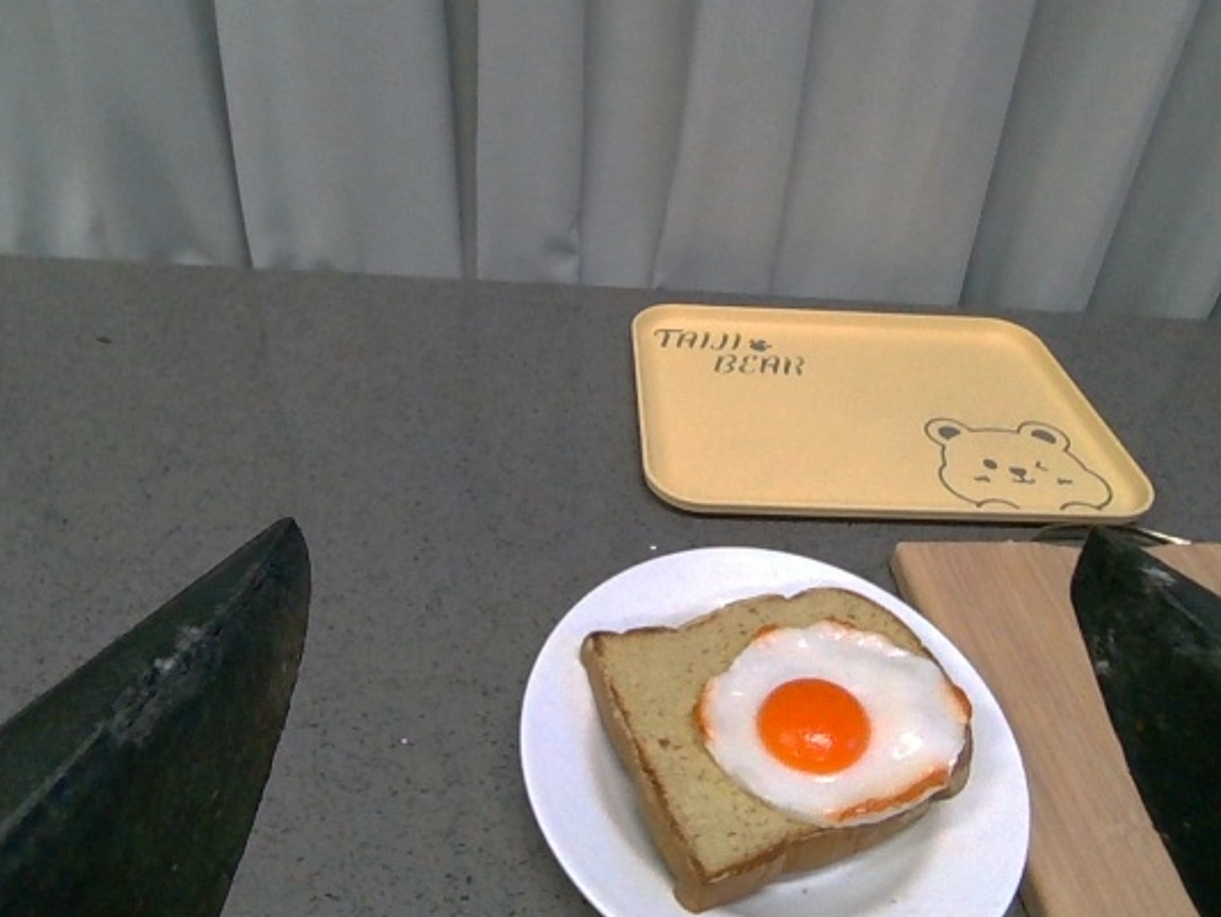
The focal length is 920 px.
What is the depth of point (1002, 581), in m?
0.471
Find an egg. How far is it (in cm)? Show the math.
Location: (838, 726)
Edges: (727, 670), (948, 781)
Apparent span = sqrt((948 - 727)^2 + (781 - 670)^2) = 247 px
Physical span ≈ 8.8 cm
Distance = focal length * physical span / apparent span = 920 * 8.8 / 247 = 32.8 cm
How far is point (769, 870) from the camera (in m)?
0.315
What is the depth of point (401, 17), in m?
0.631
